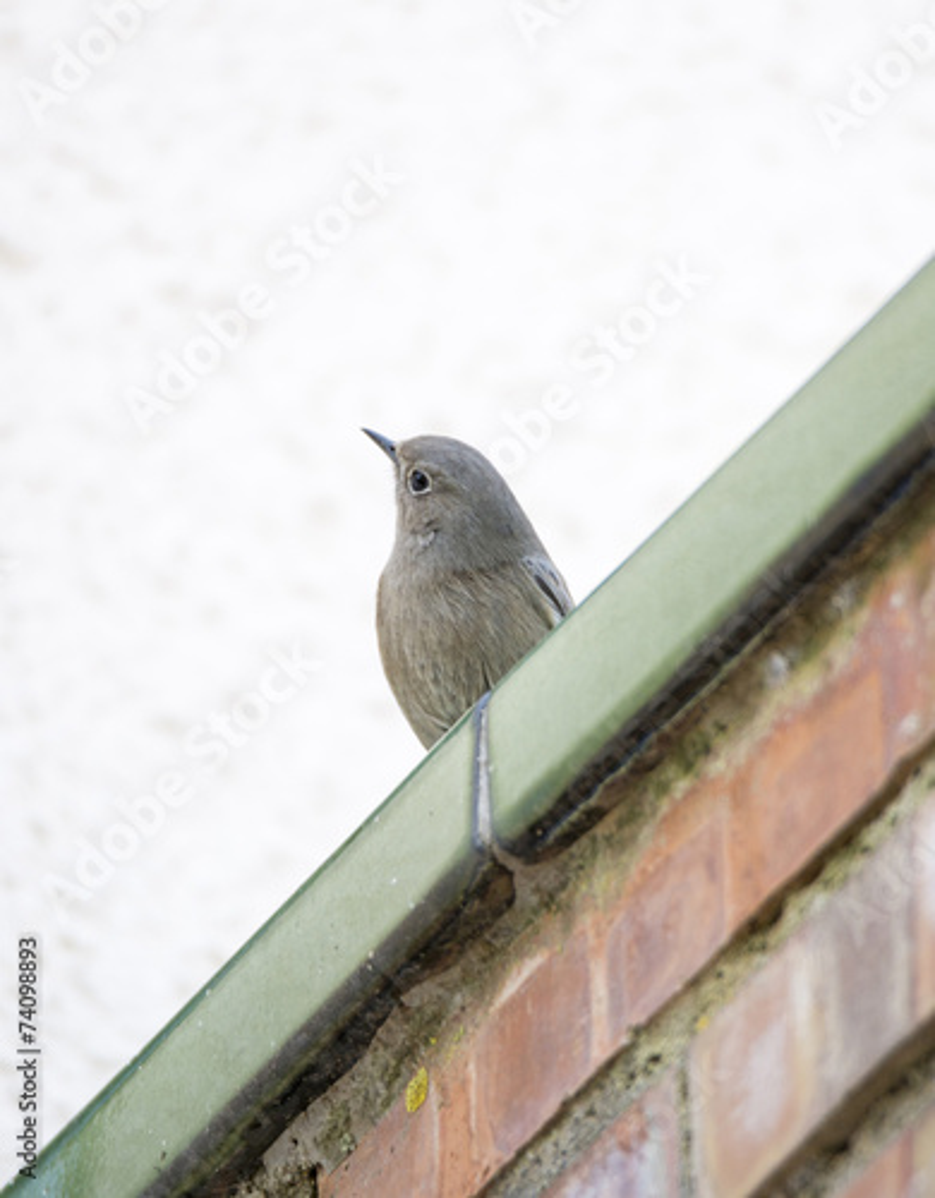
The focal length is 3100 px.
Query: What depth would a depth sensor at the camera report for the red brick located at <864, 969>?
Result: 907 mm.
